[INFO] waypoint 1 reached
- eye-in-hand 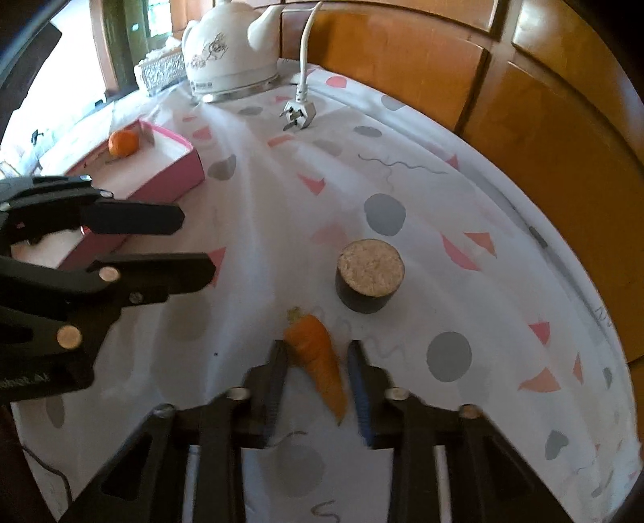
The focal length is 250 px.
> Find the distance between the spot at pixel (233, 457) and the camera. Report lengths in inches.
approximately 2.0 inches
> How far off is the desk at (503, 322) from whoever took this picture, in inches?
approximately 4.7 inches
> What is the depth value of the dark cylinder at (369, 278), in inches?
approximately 4.8 inches
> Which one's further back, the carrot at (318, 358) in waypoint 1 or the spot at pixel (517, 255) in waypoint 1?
the spot at pixel (517, 255) in waypoint 1
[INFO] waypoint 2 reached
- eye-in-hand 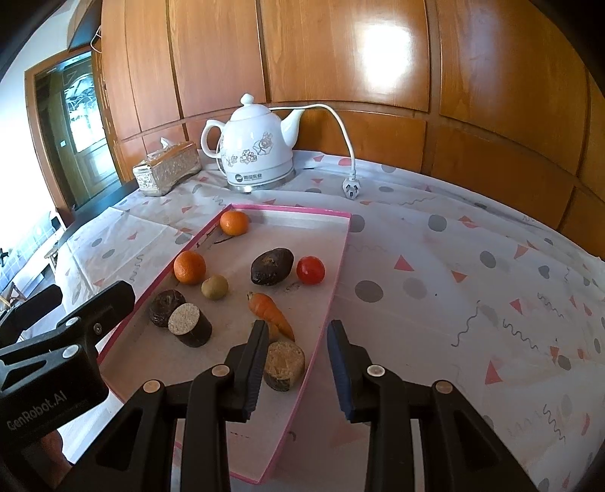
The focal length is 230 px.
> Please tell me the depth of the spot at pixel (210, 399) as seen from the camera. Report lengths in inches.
approximately 2.4 inches
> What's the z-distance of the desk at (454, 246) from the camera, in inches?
approximately 11.2 inches
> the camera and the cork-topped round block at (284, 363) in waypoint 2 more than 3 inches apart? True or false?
true
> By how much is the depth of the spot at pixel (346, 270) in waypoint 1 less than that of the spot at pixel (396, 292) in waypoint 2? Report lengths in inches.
4.3 inches
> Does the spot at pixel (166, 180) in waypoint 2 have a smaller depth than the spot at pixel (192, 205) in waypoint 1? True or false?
false
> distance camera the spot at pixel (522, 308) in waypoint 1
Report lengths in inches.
approximately 5.8 inches
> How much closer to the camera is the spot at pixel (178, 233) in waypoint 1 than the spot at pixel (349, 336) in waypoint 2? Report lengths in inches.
1.8 inches
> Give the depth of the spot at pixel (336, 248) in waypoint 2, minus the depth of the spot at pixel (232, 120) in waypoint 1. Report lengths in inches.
3.2 inches
